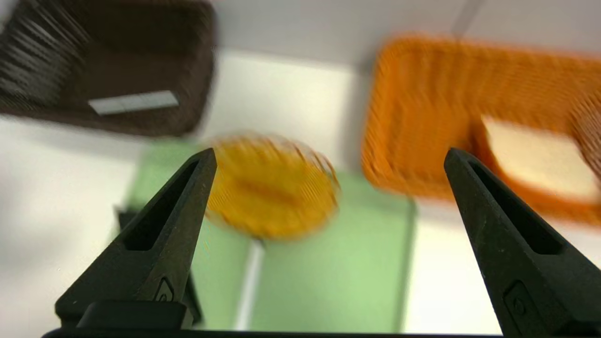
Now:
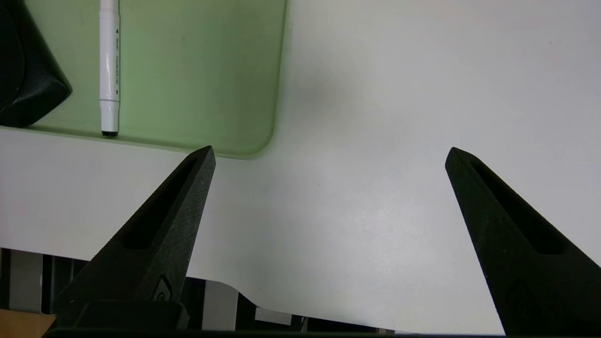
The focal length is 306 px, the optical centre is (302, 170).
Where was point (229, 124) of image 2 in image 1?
out of view
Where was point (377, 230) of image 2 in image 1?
out of view
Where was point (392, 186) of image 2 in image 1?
out of view
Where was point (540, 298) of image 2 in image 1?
on the gripper
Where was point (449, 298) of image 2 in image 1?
out of view
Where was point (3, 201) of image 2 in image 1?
out of view
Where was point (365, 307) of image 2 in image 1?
out of view
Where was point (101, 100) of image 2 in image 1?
out of view
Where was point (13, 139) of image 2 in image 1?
out of view
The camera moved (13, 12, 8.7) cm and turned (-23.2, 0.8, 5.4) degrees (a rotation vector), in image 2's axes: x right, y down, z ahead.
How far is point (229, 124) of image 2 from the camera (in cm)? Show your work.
In image 1: out of view, so can't triangulate
Depth ~ 31.9 cm
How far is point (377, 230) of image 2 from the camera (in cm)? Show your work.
In image 1: out of view, so can't triangulate
Depth ~ 31.9 cm
